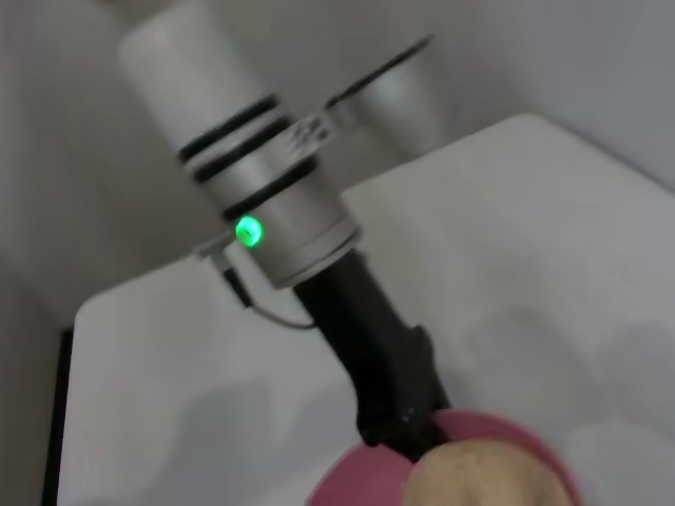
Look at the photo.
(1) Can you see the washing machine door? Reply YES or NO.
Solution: NO.
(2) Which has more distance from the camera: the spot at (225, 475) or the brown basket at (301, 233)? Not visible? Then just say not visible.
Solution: not visible
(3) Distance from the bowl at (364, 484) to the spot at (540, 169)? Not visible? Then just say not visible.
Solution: Around 40.4 cm.
